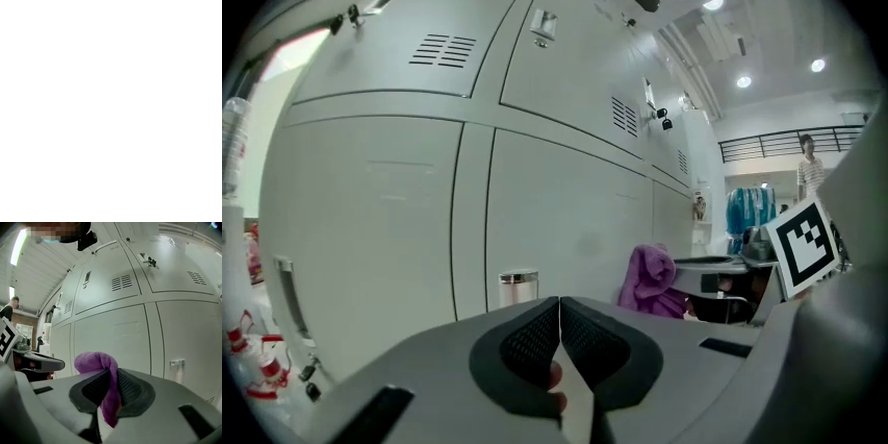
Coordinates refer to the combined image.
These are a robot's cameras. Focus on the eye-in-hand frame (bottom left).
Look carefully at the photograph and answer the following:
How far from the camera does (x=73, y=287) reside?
318 millimetres

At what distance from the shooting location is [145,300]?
5.67 inches

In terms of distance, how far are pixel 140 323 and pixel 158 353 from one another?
8.0cm

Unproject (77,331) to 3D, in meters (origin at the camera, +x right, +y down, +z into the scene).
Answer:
(-0.128, -0.004, 0.237)

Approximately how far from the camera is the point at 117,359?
15.8cm

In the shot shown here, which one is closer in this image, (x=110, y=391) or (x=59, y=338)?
(x=110, y=391)

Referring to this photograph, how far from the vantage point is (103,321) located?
0.622 feet

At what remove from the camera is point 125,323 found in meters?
0.160

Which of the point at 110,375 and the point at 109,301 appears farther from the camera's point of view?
the point at 109,301

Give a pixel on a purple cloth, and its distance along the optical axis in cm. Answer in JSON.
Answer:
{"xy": [111, 364], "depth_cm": 10.3}

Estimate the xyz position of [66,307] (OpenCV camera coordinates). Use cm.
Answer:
(-23.8, -13.6, 30.8)

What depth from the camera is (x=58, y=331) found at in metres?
0.314

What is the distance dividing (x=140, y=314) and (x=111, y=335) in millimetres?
92

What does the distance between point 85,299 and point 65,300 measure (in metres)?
0.210

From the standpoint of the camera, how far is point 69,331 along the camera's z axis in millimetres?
262

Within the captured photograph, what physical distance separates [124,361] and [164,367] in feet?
0.309

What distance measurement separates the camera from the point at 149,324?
0.135m

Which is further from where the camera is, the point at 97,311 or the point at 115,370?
the point at 97,311
